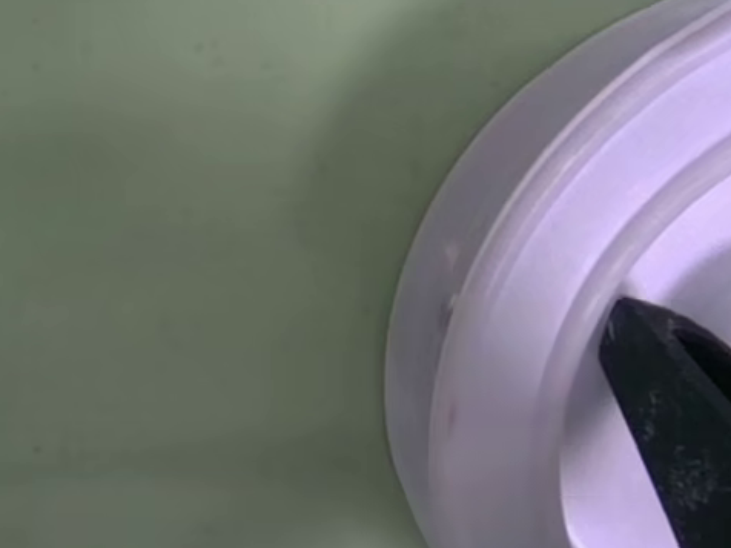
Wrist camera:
How far back from the lens is point (476, 166)? Use a full sentence.
The picture puts point (476, 166) at a depth of 13.2 cm.
Let me check the distance from point (108, 203) to point (661, 295). Use a full sentence.
Between point (108, 203) and point (661, 295), the distance is 7.1 cm.
What's the depth of point (707, 31) in this frame? Use a full sentence.
In camera coordinates, point (707, 31) has a depth of 10.8 cm.
How far back from the lens is point (535, 441)? Use a full sentence.
The camera sees point (535, 441) at a depth of 11.2 cm.
